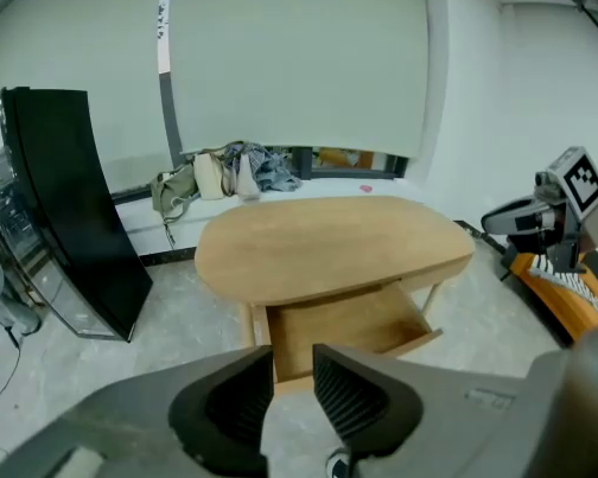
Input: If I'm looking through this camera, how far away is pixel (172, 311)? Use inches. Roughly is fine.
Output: Around 28 inches.
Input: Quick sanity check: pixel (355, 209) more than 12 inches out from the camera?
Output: Yes.
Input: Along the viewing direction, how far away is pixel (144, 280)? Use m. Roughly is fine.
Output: Around 0.76 metres.
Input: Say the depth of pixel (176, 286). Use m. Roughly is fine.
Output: I'd say 0.86 metres.
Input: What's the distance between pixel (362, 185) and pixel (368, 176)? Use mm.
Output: ~334 millimetres
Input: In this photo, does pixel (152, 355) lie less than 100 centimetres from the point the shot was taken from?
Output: Yes.
